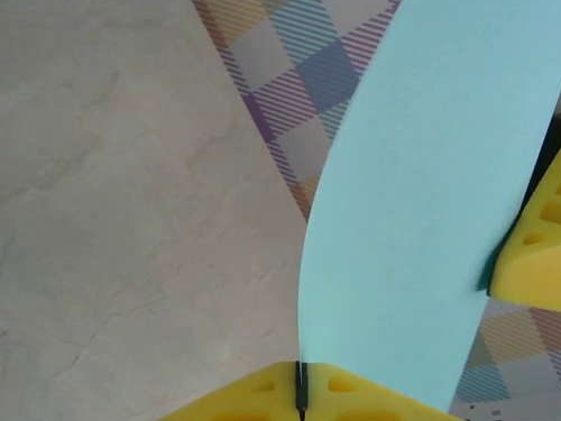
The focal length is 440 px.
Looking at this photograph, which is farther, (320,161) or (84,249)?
(320,161)

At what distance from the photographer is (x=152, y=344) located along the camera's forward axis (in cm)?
39.1

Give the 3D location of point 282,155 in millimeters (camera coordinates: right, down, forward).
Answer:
(4, -98, 788)

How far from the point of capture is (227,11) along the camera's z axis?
74.3cm

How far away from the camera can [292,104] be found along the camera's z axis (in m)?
0.752

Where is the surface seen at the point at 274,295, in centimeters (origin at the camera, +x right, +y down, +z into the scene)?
(-0.8, 11.1, 57.1)

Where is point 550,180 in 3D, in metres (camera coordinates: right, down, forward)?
(0.092, -0.010, 0.146)

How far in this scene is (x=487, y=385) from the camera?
77.6 cm

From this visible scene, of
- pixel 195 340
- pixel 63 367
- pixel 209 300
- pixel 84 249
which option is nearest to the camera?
pixel 63 367

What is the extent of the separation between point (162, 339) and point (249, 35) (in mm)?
535

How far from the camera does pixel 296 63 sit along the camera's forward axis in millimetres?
727

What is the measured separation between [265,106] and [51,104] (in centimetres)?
42.1

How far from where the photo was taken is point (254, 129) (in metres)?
0.695

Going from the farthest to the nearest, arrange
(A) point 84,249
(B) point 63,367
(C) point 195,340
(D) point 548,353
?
1. (D) point 548,353
2. (C) point 195,340
3. (A) point 84,249
4. (B) point 63,367

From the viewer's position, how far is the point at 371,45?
677mm

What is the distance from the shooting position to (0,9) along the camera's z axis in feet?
1.293

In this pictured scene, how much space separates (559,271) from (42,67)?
1.425ft

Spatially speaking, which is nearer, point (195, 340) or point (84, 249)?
point (84, 249)

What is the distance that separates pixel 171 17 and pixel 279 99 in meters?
0.220

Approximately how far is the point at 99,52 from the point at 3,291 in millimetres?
278

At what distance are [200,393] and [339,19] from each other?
1.853 feet

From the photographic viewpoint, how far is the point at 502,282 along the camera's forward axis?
131mm

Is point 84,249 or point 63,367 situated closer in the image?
point 63,367
